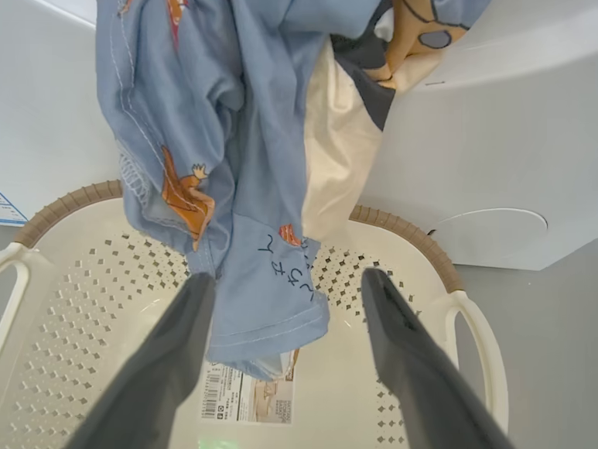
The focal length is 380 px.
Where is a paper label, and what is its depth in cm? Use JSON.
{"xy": [250, 398], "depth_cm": 32.7}
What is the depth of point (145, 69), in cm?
13.3
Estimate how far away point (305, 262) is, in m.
0.195
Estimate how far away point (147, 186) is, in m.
0.141
